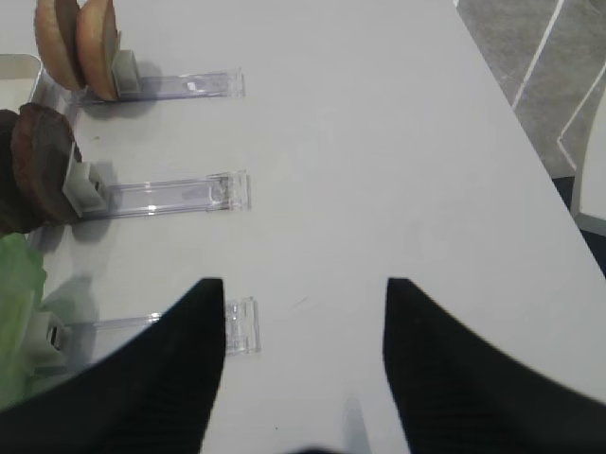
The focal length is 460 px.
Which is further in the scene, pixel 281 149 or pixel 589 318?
pixel 281 149

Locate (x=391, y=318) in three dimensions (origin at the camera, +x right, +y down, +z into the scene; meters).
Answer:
(0.021, 0.026, 0.113)

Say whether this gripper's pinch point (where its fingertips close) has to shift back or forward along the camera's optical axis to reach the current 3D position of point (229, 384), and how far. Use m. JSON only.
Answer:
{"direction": "forward", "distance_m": 0.184}

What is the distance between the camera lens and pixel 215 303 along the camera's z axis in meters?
0.106

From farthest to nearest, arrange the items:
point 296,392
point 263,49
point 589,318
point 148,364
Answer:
point 263,49, point 589,318, point 296,392, point 148,364

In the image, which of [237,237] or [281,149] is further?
[281,149]

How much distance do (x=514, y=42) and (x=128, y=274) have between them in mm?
1318

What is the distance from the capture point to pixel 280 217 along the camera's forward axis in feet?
1.283

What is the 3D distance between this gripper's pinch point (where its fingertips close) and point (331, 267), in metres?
0.242

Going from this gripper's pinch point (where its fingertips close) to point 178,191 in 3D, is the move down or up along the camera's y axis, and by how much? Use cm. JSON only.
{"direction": "up", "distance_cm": 4.4}

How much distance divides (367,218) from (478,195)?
0.105m

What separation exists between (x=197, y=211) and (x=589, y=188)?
0.375 metres

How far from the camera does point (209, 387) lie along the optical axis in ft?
0.345

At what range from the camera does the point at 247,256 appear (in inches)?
14.44

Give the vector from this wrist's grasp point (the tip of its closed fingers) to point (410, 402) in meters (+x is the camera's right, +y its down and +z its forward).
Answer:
(0.023, 0.016, -0.023)

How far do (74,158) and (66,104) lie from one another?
0.438 feet

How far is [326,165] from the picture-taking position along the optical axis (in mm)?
429

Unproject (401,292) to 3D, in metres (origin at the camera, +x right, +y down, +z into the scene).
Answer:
(0.022, 0.019, 0.107)

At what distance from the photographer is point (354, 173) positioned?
42.4cm

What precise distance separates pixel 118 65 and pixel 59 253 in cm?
19.2

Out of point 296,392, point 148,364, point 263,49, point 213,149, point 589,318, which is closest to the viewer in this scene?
point 148,364

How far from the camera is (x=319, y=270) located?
14.22 inches

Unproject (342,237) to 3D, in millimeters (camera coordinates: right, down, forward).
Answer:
(30, 21, 380)

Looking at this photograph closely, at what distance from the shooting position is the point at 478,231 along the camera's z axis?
0.390 m

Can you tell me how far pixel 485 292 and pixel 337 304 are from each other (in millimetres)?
114

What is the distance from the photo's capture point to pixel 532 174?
0.433 metres

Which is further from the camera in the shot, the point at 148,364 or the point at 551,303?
the point at 551,303
